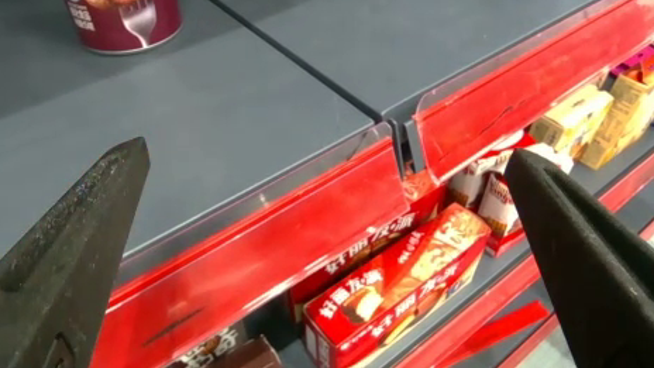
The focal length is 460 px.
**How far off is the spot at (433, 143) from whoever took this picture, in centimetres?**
25.5 cm

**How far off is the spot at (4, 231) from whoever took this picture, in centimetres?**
17.9 cm

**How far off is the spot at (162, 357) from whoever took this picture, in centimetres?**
18.3 cm

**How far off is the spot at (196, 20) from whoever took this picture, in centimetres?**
28.7 cm

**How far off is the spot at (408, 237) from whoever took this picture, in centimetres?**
55.9 cm

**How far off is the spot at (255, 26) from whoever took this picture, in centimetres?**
28.1 cm

